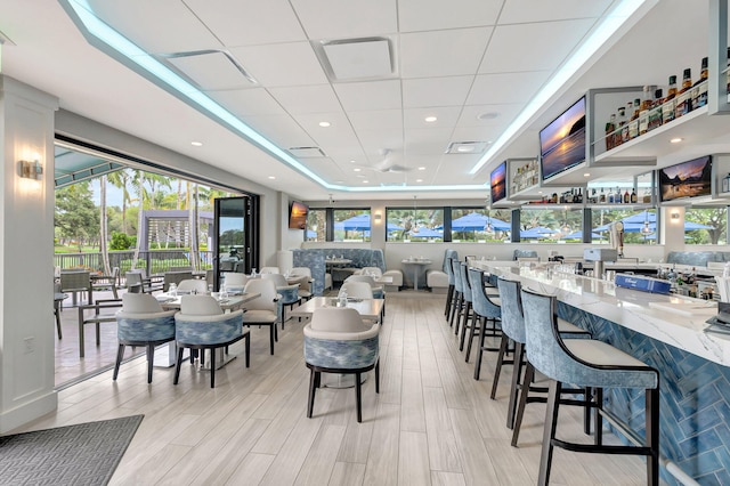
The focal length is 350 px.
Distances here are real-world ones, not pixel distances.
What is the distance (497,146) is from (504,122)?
1073 millimetres

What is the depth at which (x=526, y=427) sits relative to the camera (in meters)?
2.76

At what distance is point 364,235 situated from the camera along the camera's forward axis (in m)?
11.8

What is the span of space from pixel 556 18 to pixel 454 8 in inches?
28.9

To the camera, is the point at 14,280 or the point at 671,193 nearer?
the point at 14,280

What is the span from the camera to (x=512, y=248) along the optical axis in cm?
1018

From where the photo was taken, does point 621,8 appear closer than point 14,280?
Yes

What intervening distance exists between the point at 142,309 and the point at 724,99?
15.9ft

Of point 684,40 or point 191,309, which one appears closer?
point 684,40

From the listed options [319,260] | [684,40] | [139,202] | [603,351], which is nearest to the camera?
[603,351]

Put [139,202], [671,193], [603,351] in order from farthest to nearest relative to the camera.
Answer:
[139,202]
[671,193]
[603,351]

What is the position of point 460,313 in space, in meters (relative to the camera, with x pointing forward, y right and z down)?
(5.37, 1.48, 1.09)

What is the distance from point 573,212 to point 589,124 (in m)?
8.02

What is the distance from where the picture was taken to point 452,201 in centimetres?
1109

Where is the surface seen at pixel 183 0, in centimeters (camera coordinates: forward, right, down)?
(217, -115, -153)

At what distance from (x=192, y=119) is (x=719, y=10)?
14.0ft

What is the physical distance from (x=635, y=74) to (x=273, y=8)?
3026 mm

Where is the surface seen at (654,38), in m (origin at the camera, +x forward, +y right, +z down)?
(2.43, 2.03, -1.44)

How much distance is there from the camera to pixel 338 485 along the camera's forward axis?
208 centimetres

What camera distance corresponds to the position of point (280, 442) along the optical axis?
8.29 ft

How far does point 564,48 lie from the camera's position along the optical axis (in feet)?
8.98

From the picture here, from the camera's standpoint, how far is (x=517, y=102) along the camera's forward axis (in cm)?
379

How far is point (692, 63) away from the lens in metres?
2.79
